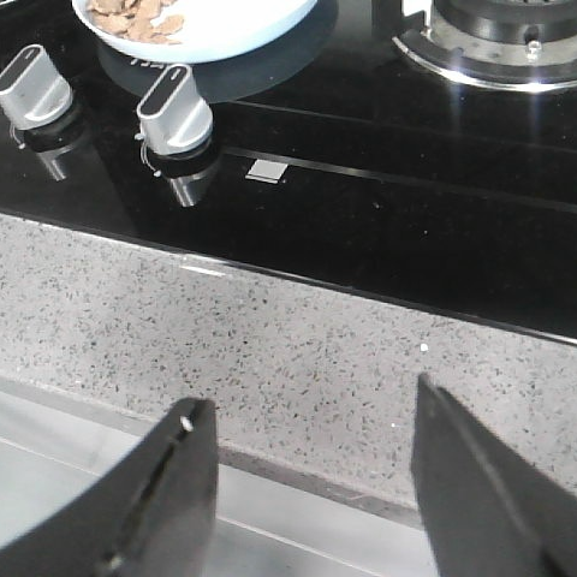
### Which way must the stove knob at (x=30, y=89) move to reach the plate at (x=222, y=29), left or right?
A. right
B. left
A.

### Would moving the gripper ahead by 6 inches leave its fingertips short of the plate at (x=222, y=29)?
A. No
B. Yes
B.

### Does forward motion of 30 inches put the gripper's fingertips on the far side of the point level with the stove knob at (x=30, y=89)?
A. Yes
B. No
A.

